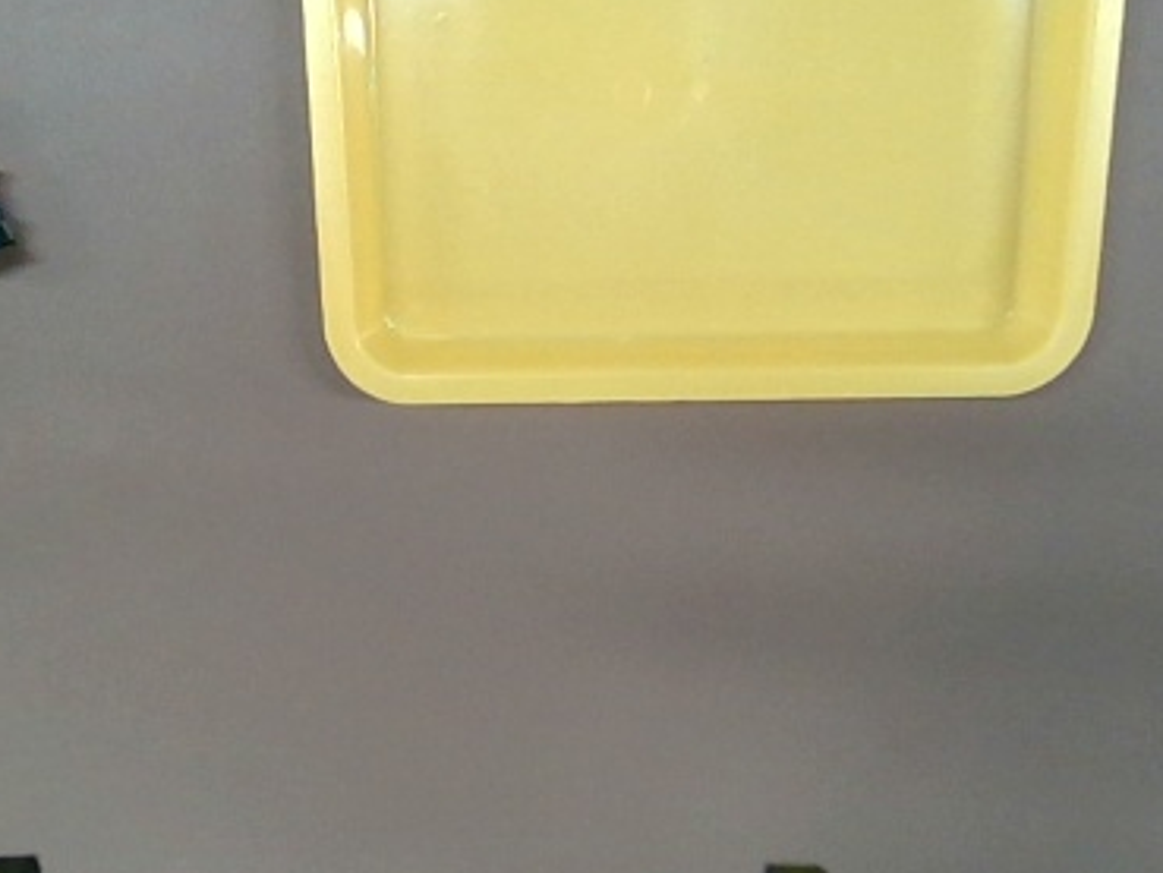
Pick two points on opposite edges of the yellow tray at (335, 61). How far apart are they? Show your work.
Physical size ≈ 33.5 cm
Edges: (311, 85), (1121, 55)
Apparent size = √((1121 − 311)² + (85 − 55)²) = 811 px
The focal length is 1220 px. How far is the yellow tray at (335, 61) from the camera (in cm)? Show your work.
Depth = focal length × physical size ÷ apparent size = 1220 × 33.5 ÷ 811 = 50.4 cm
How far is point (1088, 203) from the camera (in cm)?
51.1
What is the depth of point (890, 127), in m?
0.529
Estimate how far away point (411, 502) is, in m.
0.589
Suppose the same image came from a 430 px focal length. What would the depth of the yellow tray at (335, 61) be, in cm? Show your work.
Depth = focal length × physical size ÷ apparent size = 430 × 33.5 ÷ 811 = 17.8 cm
